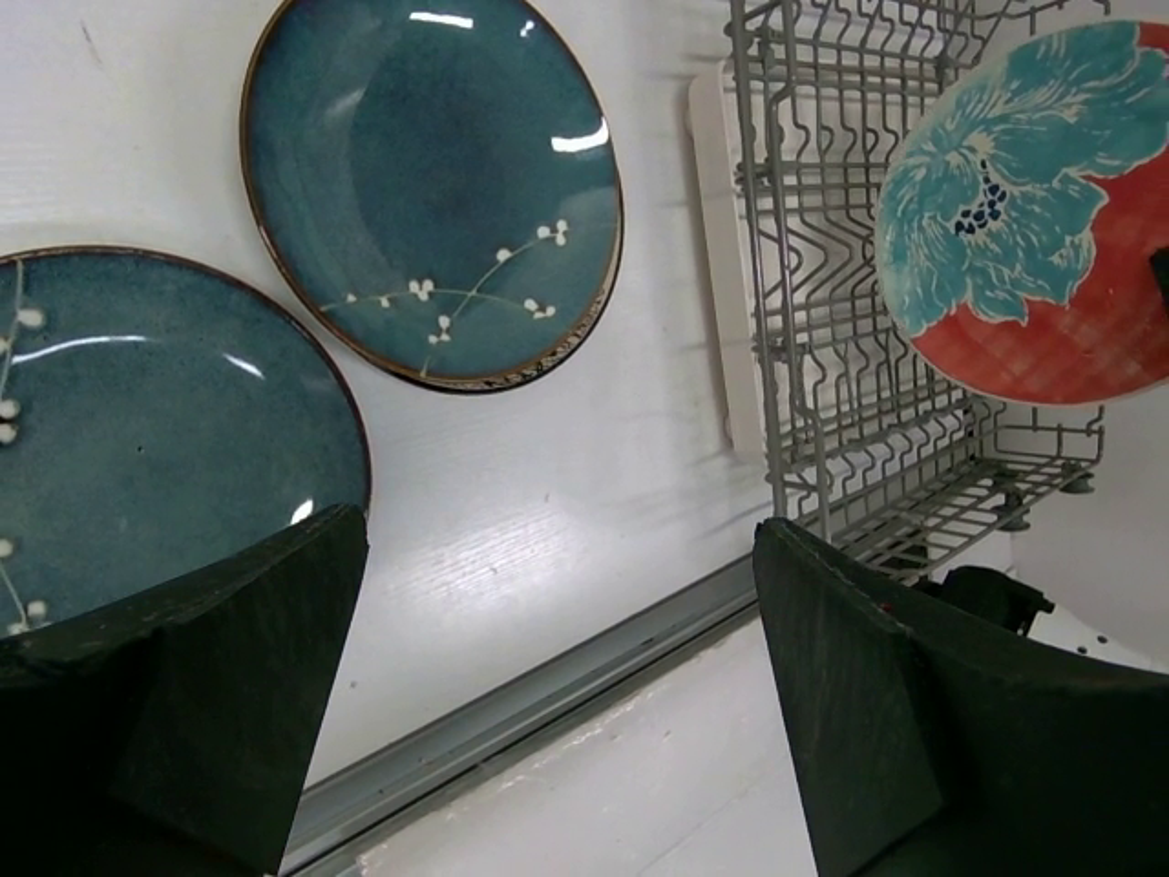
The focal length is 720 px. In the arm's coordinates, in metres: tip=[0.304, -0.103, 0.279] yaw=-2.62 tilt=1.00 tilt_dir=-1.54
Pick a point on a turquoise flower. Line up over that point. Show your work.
Turquoise flower: at (989, 205)
Where the gripper would land: (269, 455)
Offset right in the image ~ 0.387 m
Offset up in the image ~ 0.154 m
Image right, in the arm's axes = (cos(yaw), sin(yaw)) = (cos(-2.62), sin(-2.62)) = (-0.867, -0.498)
Image up, in the arm's axes = (-sin(yaw), cos(yaw)) = (0.498, -0.867)
Move = offset right * image right + offset up * image up = 0.387 * (-0.867, -0.498) + 0.154 * (0.498, -0.867) = (-0.259, -0.326) m
New position = tip + move = (0.304, -0.103) + (-0.259, -0.326) = (0.045, -0.429) m
Length of the move = sqrt((-0.259)**2 + (-0.326)**2) = 0.416 m
Already lined up (within 0.02 m)? 0.416 >= 0.02, so no
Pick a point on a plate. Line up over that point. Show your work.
Plate: at (431, 181)
Where the gripper would land: (269, 455)
Offset right in the image ~ 0.081 m
Offset up in the image ~ 0.146 m
Image right, in the arm's axes = (cos(yaw), sin(yaw)) = (cos(-2.62), sin(-2.62)) = (-0.867, -0.498)
Image up, in the arm's axes = (-sin(yaw), cos(yaw)) = (0.498, -0.867)
Move = offset right * image right + offset up * image up = 0.081 * (-0.867, -0.498) + 0.146 * (0.498, -0.867) = (0.002, -0.167) m
New position = tip + move = (0.304, -0.103) + (0.002, -0.167) = (0.306, -0.270) m
Length of the move = sqrt(0.002**2 + (-0.167)**2) = 0.167 m
Already lined up (within 0.02 m)? 0.167 >= 0.02, so no
